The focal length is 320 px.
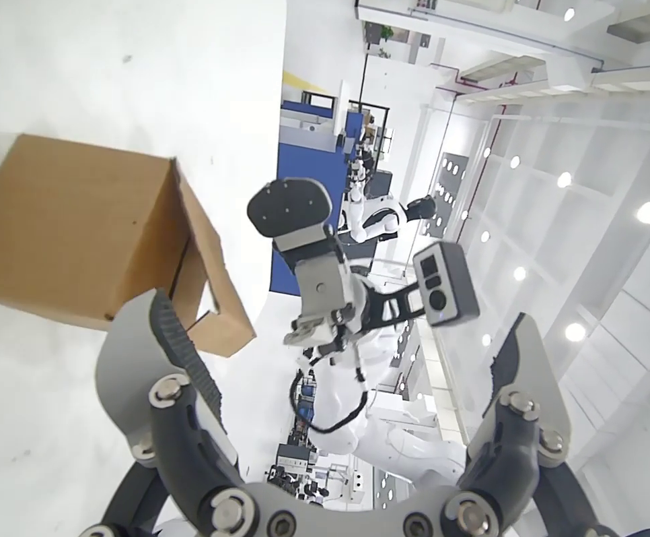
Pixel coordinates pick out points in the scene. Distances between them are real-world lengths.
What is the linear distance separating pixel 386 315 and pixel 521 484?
0.885 feet

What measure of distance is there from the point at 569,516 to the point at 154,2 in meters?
0.36

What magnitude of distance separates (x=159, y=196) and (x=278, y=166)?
1.10 m

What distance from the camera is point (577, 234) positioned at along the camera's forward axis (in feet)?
24.05

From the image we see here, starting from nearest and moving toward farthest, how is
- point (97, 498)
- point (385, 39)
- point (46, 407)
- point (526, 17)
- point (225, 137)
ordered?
1. point (46, 407)
2. point (97, 498)
3. point (225, 137)
4. point (526, 17)
5. point (385, 39)

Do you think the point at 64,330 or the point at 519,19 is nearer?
the point at 64,330

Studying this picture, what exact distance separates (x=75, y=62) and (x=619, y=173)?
32.450 ft

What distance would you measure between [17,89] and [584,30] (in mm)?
9255

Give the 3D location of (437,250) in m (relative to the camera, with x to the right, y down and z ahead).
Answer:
(0.091, -0.014, 0.256)

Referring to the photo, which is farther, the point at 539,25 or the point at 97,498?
the point at 539,25

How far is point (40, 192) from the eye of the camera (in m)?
0.15

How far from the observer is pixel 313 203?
23.1 cm

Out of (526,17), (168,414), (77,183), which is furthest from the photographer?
(526,17)

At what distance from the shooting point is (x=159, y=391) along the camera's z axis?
0.245 ft

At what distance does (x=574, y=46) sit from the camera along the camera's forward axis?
20.587ft

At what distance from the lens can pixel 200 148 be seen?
1.183 ft

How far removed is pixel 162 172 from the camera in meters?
0.16

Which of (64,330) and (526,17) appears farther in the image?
(526,17)

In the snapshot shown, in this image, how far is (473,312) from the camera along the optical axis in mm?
237

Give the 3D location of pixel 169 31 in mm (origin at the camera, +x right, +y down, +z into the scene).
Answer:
(-125, -190, 276)

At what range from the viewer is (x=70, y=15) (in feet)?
0.60

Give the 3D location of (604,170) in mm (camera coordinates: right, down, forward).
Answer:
(6624, -2387, 7179)

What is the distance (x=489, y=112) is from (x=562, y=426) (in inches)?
397.45
